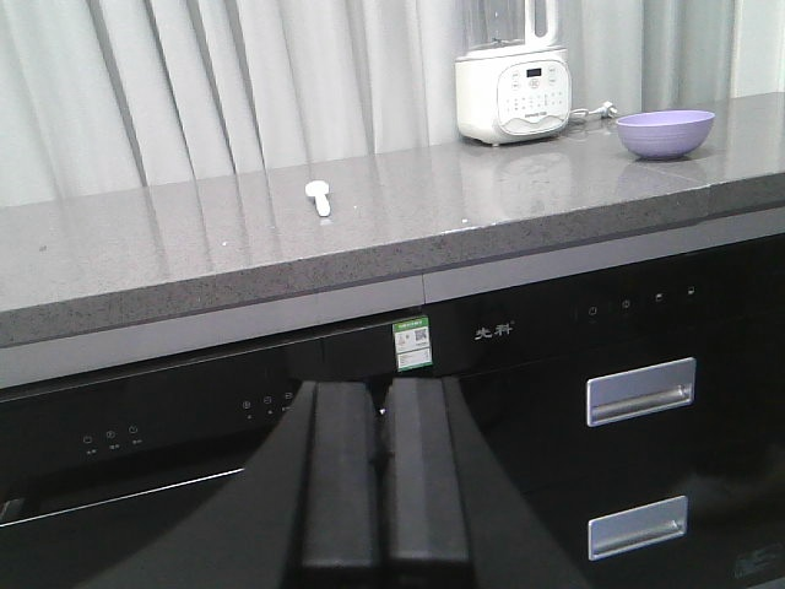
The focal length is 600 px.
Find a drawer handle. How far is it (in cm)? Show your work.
Location: (633, 393)
Edges: (586, 404), (693, 380)
Size in the image = sqrt((693 - 586)^2 + (404 - 380)^2) = 110 px
Physical size: about 16.1 cm
Depth = focal length * physical size / size in the image = 600 * 16.1 / 110 = 87.8 cm
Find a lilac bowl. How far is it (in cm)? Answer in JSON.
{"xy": [666, 134], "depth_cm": 86.1}
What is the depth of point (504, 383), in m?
0.794
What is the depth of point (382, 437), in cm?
9.9
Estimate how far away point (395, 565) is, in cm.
7.5
